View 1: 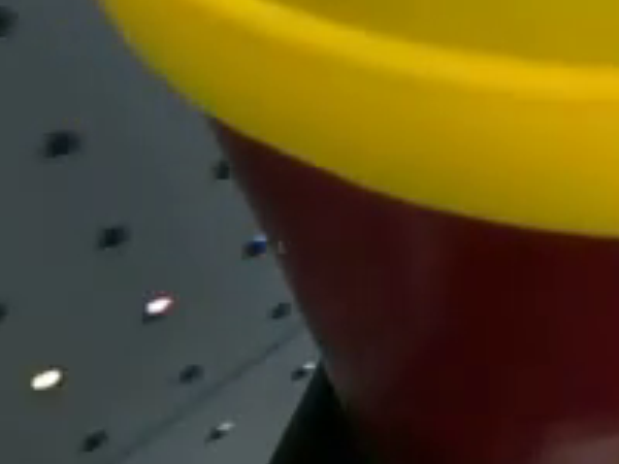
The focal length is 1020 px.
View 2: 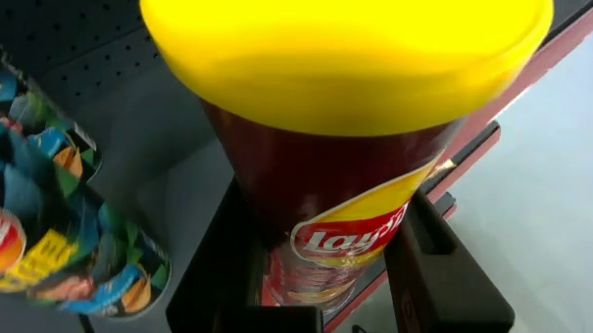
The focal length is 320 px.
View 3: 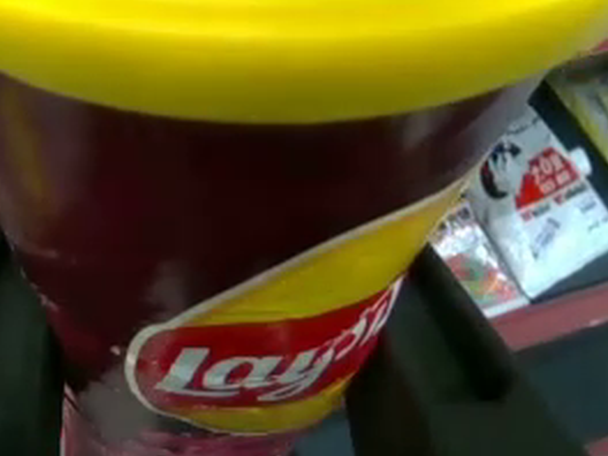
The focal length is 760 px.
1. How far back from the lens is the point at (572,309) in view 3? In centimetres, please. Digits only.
83.1
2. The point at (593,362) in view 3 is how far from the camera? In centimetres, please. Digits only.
125.6
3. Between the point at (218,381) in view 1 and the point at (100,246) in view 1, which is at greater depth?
point at (218,381) in view 1
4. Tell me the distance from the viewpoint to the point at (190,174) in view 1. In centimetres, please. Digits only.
22.5
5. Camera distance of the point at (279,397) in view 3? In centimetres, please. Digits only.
8.3
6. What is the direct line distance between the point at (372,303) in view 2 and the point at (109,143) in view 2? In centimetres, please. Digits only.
96.0
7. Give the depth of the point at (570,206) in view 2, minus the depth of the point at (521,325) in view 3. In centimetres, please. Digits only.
50.7
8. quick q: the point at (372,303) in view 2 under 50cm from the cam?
nope
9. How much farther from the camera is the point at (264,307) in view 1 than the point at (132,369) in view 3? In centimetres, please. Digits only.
18.7
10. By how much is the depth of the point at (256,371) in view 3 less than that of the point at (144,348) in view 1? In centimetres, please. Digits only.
17.1
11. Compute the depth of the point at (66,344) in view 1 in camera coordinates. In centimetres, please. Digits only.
23.5
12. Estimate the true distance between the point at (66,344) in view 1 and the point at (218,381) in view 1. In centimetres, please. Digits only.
4.5
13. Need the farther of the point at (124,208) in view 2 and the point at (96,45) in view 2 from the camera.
point at (96,45) in view 2
